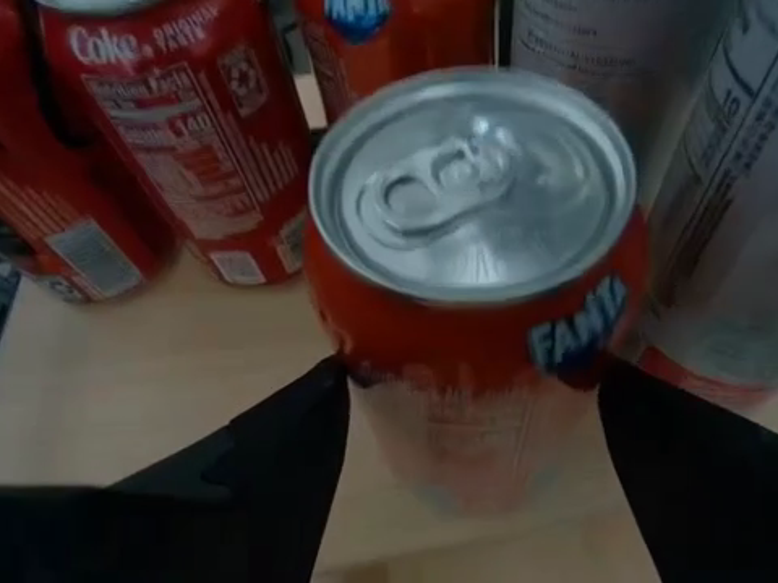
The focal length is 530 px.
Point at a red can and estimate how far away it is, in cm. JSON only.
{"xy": [380, 41], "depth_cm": 14.9}
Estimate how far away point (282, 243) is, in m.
0.205
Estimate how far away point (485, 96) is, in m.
0.095
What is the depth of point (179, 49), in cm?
13.9
